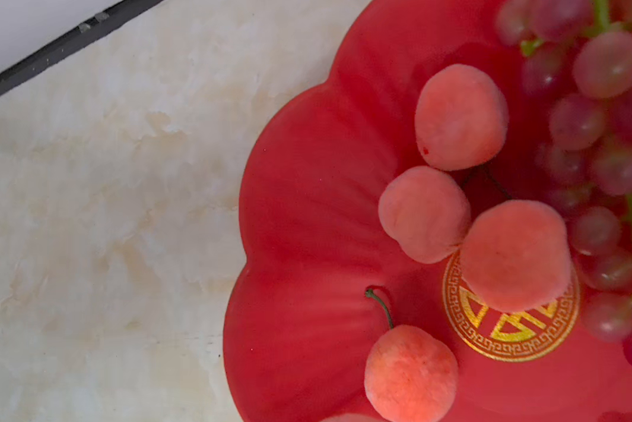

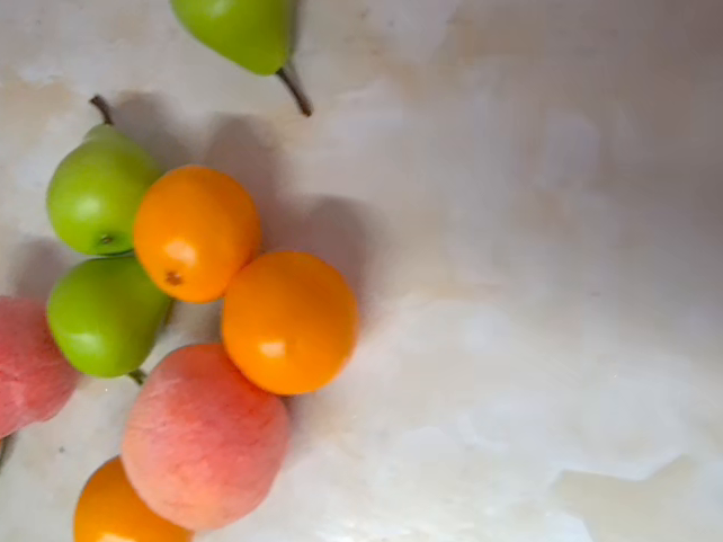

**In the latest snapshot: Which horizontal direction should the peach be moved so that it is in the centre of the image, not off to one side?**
right

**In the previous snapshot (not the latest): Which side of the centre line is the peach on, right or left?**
right

